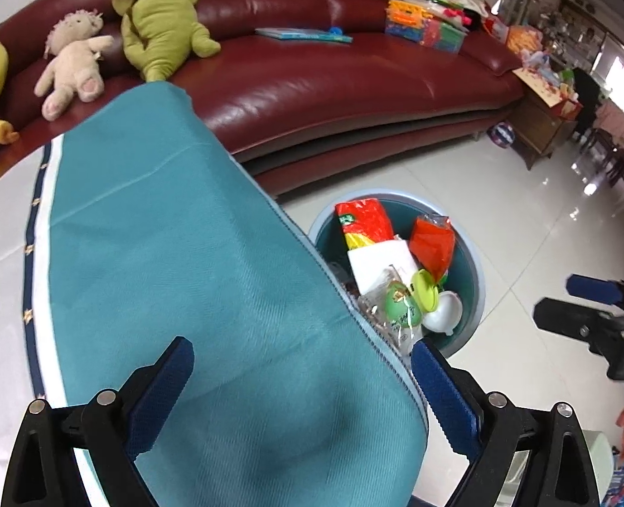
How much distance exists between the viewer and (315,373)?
0.581 feet

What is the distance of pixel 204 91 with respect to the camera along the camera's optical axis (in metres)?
0.49

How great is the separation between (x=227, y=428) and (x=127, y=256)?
0.552 ft

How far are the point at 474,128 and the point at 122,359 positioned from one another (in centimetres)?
145.7

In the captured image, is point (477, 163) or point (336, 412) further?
point (477, 163)

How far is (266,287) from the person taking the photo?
0.20 m

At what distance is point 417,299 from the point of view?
30.8 cm

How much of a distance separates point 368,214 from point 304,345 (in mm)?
203

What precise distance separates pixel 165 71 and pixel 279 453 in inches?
30.13

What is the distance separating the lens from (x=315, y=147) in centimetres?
66.9

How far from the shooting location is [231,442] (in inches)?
5.78

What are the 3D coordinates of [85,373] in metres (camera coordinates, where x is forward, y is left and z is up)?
(0.152, 0.181, -0.094)

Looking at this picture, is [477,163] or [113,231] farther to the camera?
[477,163]

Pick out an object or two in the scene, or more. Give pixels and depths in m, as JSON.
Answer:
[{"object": "teal tablecloth", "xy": [200, 279], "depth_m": 0.201}]

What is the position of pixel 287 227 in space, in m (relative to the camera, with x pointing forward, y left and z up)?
(0.259, 0.022, 0.024)

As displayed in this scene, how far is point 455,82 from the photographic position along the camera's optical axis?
2.619ft

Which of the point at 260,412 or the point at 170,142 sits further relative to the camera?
the point at 170,142

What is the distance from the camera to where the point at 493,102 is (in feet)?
3.12
